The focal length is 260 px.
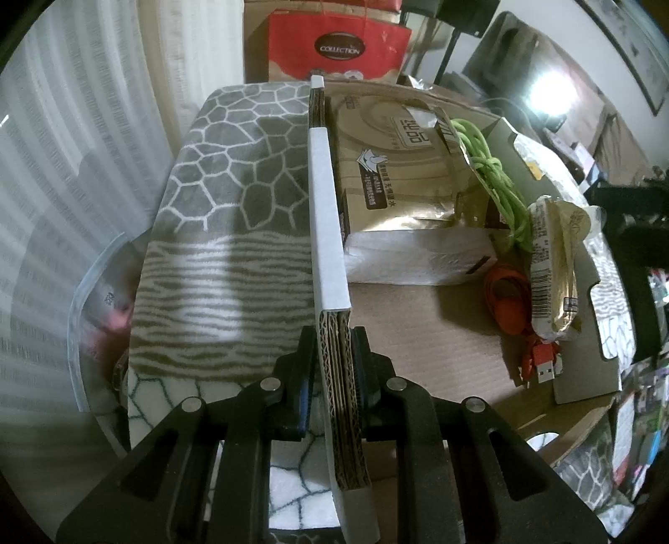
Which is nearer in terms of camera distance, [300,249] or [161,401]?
[161,401]

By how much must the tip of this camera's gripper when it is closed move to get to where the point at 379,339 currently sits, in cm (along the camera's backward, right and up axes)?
(-0.4, 2.5, -0.3)

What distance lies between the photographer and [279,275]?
0.146 m

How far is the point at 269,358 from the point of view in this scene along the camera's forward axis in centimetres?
12.5

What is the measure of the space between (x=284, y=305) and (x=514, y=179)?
211 millimetres

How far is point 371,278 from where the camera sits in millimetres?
139

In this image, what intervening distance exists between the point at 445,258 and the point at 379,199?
0.163 feet

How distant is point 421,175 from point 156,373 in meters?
0.172

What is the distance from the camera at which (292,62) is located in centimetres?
44.9

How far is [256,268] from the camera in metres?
0.146

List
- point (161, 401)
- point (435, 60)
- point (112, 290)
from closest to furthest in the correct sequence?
point (161, 401) → point (112, 290) → point (435, 60)

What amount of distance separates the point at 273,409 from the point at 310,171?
3.63 inches

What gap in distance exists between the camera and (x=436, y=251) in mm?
116

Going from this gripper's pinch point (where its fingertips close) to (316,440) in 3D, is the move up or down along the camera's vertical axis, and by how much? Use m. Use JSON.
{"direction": "down", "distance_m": 0.050}

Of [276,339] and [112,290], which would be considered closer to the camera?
[276,339]

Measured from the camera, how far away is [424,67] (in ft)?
2.674

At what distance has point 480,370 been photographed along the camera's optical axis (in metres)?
0.131

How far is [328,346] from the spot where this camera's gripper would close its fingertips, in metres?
0.051

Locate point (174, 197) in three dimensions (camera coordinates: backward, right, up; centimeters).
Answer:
(-16.1, -11.8, 5.4)

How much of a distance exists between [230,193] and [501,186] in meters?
0.195

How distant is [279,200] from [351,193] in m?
0.081

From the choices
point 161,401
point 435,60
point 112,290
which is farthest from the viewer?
point 435,60

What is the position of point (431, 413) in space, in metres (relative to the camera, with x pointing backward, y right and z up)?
(-0.063, 0.029, -0.042)

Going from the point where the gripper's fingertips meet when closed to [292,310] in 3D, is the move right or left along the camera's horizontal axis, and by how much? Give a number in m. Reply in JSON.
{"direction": "left", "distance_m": 0.022}

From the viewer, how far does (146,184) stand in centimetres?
31.7

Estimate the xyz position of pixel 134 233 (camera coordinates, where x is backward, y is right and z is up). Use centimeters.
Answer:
(-34.3, -34.2, 6.2)

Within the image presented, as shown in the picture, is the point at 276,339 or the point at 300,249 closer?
the point at 276,339
